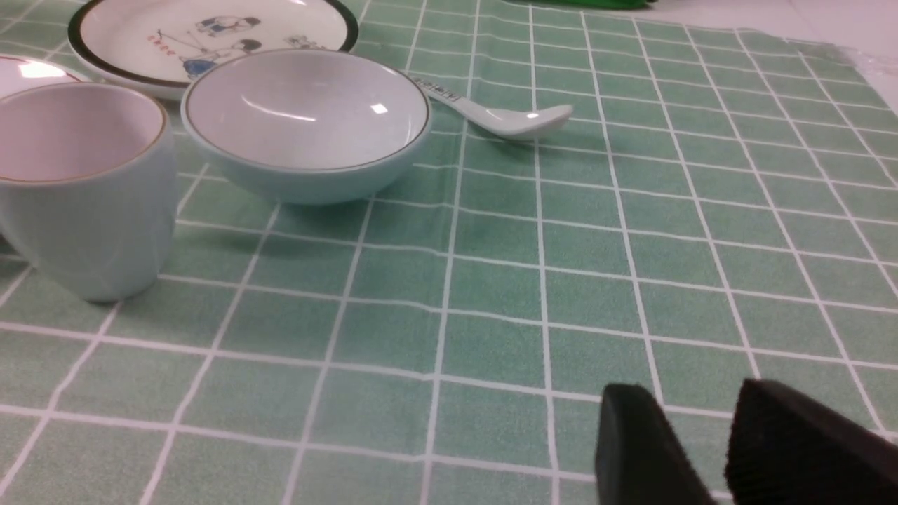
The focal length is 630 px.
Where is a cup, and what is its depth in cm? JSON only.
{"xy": [81, 182], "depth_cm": 22.9}
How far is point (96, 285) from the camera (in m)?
0.28
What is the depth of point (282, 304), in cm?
29.8
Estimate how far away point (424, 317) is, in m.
0.30
